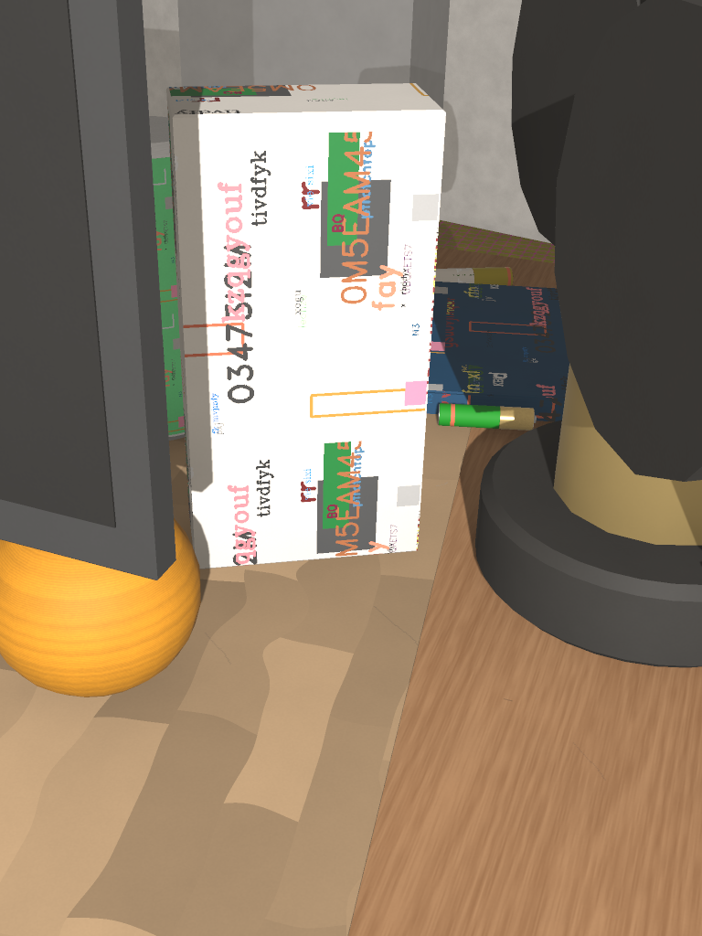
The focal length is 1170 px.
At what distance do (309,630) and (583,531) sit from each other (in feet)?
0.336

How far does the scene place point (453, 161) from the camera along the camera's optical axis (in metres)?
3.652

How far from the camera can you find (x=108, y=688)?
1.177ft

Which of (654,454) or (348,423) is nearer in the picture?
(654,454)

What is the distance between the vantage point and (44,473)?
0.241 metres

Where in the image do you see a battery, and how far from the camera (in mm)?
[486,417], 539 mm

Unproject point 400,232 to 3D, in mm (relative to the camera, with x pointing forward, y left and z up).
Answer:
(388, -17, 78)

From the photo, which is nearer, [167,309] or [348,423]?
[348,423]

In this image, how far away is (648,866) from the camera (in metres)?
0.326

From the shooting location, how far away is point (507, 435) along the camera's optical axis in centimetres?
54.3

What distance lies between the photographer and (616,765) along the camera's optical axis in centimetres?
36.0

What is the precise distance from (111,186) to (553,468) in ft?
0.905

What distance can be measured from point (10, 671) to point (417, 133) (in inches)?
8.69

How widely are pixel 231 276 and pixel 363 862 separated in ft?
0.617

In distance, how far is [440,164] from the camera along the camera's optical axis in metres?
0.378

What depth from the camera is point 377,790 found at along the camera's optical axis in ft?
1.136

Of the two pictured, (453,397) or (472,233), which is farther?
(472,233)

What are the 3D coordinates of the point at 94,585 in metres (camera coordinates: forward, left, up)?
(0.342, 0.075, -0.034)
